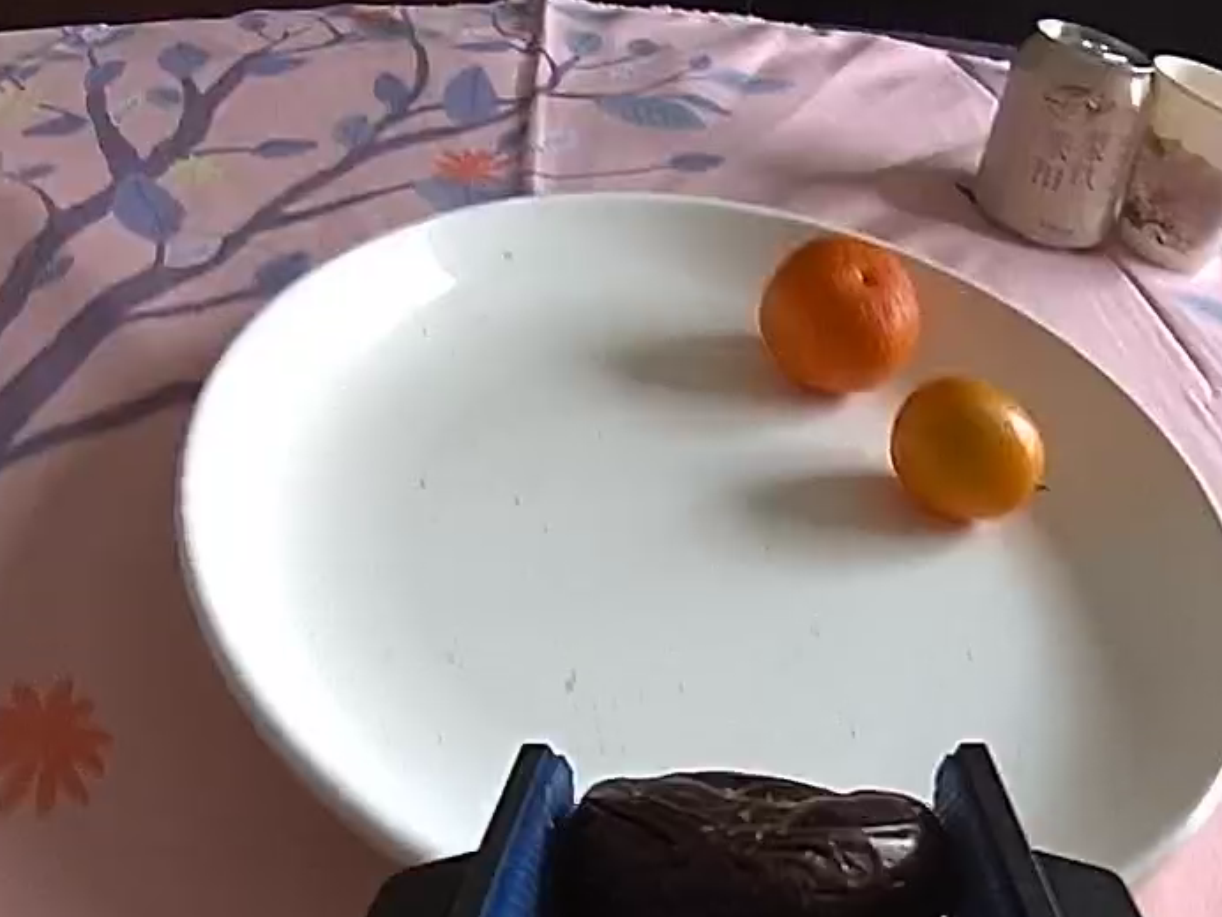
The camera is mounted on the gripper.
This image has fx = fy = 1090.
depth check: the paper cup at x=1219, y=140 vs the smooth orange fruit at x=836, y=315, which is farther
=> paper cup
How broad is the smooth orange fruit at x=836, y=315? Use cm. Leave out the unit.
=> 4.6
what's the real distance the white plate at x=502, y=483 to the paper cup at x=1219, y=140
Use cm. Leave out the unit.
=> 33.5
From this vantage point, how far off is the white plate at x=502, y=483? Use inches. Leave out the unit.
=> 10.4
